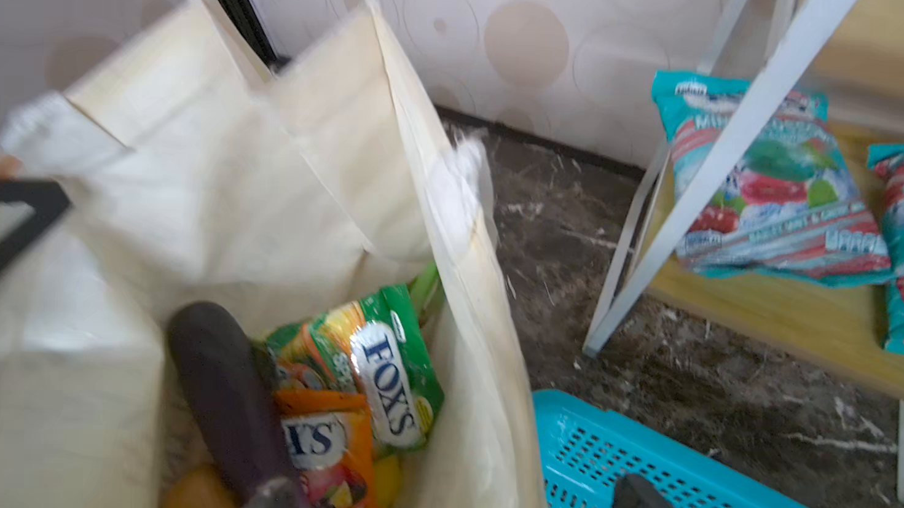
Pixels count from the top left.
Prompt: Starting at the gripper's fingertips, how far do you go along each camera axis (x right, y up, z backward) to get to the green packet? Answer in m as x, y, z.
Response: (-0.070, -0.007, -0.200)

